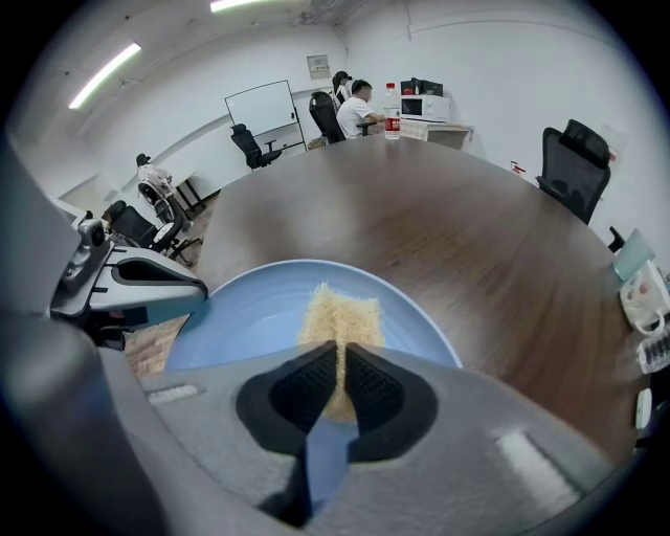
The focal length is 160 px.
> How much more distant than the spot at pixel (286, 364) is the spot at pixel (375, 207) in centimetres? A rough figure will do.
17
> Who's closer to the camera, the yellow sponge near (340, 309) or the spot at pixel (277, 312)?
yellow sponge near (340, 309)
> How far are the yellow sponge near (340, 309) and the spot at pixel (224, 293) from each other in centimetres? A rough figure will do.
12
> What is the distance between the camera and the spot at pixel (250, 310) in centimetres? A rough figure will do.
15
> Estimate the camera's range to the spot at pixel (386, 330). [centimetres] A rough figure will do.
11
